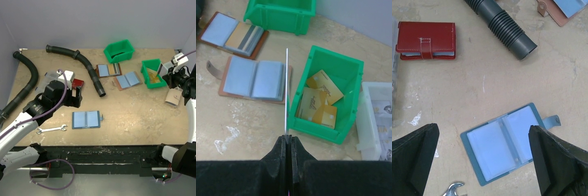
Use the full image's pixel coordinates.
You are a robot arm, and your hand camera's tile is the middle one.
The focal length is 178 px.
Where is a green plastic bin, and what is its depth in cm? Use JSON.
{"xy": [318, 131], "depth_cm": 36.2}
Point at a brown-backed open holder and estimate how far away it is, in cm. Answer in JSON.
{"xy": [254, 79], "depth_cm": 41.9}
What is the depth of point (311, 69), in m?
0.439
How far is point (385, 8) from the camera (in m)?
0.442
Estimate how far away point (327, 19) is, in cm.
53.4
